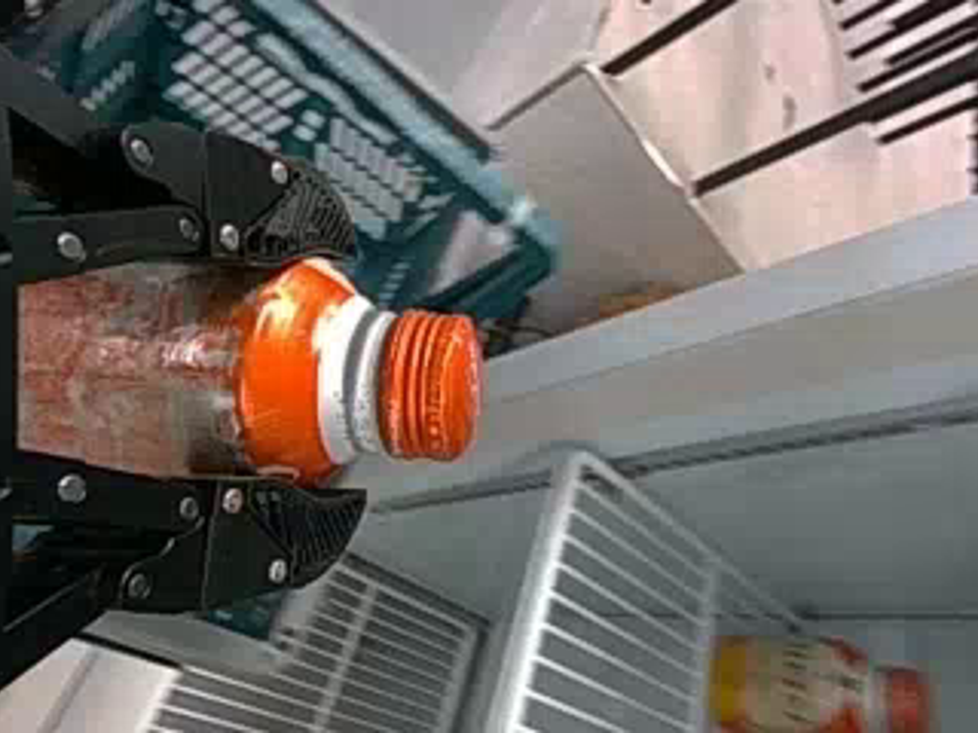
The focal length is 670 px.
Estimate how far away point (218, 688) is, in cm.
64.6
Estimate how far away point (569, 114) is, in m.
1.085
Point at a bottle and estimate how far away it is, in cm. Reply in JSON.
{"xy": [799, 682], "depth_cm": 40.6}
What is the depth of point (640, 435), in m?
0.400
